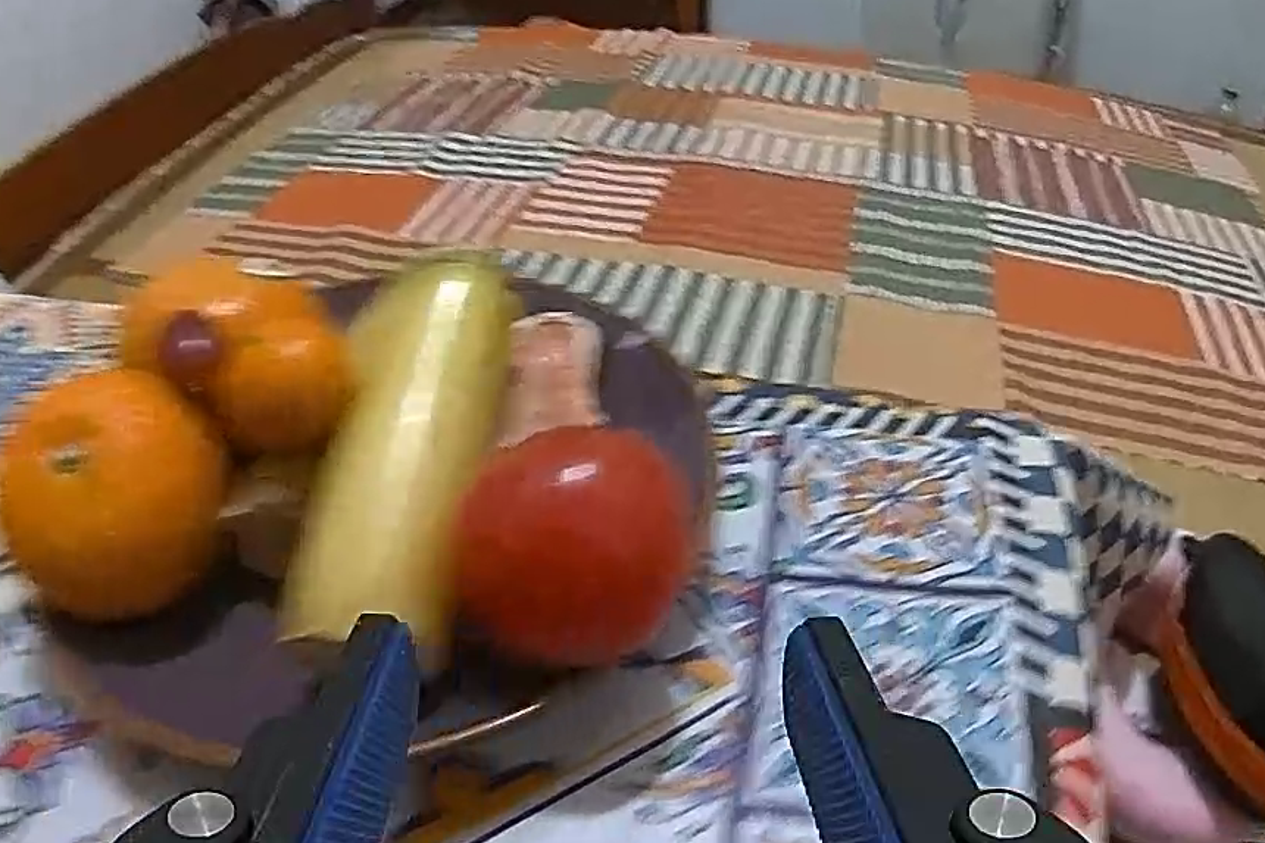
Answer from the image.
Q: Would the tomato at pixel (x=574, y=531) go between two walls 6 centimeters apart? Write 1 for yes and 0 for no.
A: 1
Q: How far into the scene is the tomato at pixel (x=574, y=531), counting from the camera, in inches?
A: 6.6 inches or so.
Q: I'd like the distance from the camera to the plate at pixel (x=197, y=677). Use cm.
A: About 19.7 centimeters.
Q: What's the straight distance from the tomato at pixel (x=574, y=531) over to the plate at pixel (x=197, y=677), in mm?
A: It comes to 104 millimeters.
